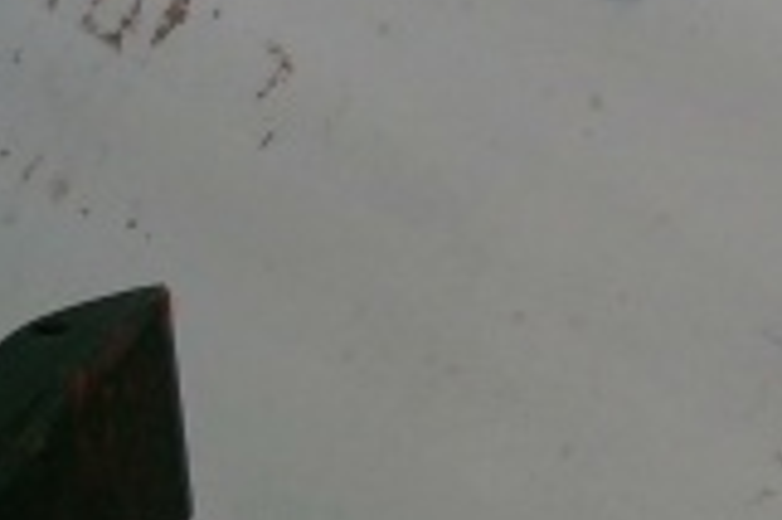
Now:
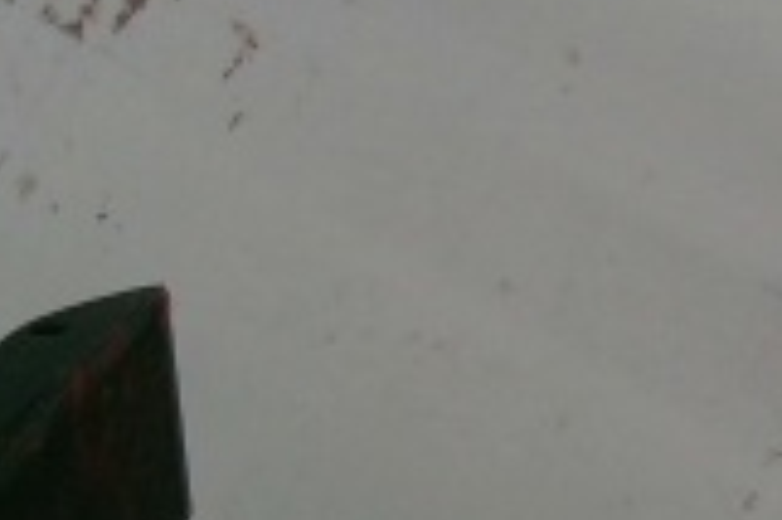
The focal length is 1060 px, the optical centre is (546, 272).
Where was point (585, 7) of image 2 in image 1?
[610, 53]
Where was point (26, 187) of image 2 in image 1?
[59, 190]
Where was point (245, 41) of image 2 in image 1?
[280, 63]
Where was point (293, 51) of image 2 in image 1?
[327, 76]
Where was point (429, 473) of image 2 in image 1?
[438, 490]
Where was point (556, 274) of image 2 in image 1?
[568, 308]
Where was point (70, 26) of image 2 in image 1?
[109, 36]
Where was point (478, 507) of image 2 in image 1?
out of view
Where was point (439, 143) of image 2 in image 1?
[463, 175]
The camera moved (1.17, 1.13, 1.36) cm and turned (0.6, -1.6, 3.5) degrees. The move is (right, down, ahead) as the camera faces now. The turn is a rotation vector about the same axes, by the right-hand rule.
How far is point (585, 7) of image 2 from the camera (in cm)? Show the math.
Match in image 1: (610, 53)
Lens distortion: small
Without the rotation = (610, 53) rotated by (-0.6, 1.6, -3.5) degrees = (626, 60)
Shift in y = 60 - 7 = 53 px
Pixels from centre = 60 - 272 = -212 px
Depth = (focal length × move down - pixels from centre × move ahead) / shift = (1060 × 1.13 - (-212) × 1.36) / 53 = (1197.8 - (-288.32)) / 53 = 1486.12 / 53 = 28.0 cm
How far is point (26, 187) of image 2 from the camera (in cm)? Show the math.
Match in image 1: (59, 190)
Lens distortion: small
Without the rotation = (59, 190) rotated by (-0.6, 1.6, -3.5) degrees = (91, 231)
Shift in x = 91 - 26 = 65 px
Pixels from centre = 91 - 546 = -455 px
Depth = (focal length × move right - pixels from centre × move ahead) / shift = (1060 × 1.17 - (-455) × 1.36) / 65 = (1240.2 - (-618.8)) / 65 = 1859 / 65 = 28.6 cm
